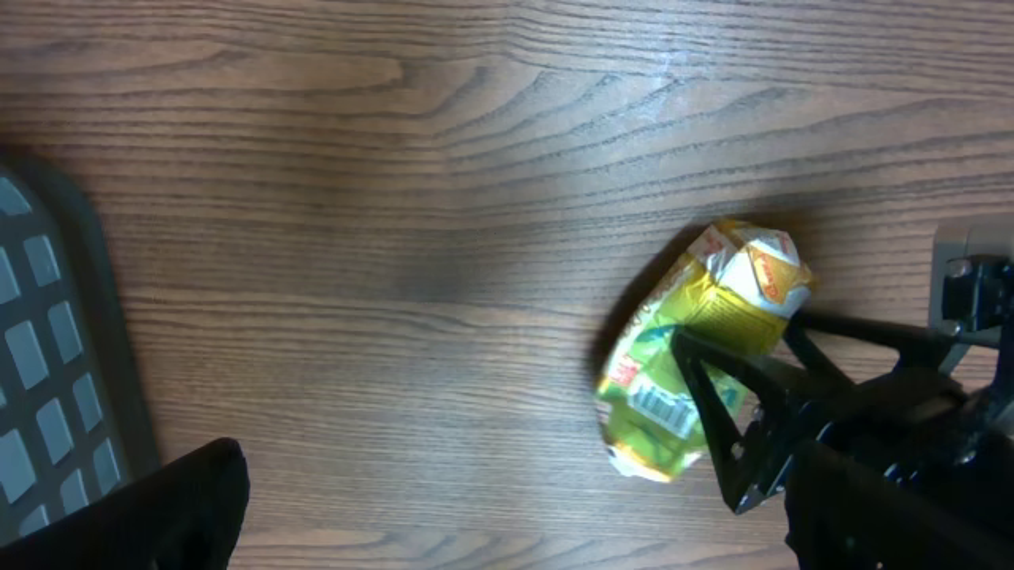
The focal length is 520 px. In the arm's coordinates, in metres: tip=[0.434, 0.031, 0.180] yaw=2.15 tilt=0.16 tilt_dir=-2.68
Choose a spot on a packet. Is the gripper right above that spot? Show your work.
Packet: pixel (731, 293)
Spot straight below the gripper: (502, 245)
Gap right in the image ~ 0.105 m
Gap up in the image ~ -0.011 m
Image right, in the arm's axes = (cos(yaw), sin(yaw)) = (cos(2.15), sin(2.15)) = (-0.547, 0.837)
Image up, in the arm's axes = (-sin(yaw), cos(yaw)) = (-0.837, -0.547)
Move = gap right * image right + gap up * image up = 0.105 * (-0.547, 0.837) + (-0.011) * (-0.837, -0.547) = (-0.048, 0.094) m
Target = tip + move = (0.434, 0.031) + (-0.048, 0.094) = (0.386, 0.125) m
Length of the move = sqrt((-0.048)**2 + 0.094**2) = 0.106 m
Lined up (within 0.02 m)? 0.106 >= 0.02, so no
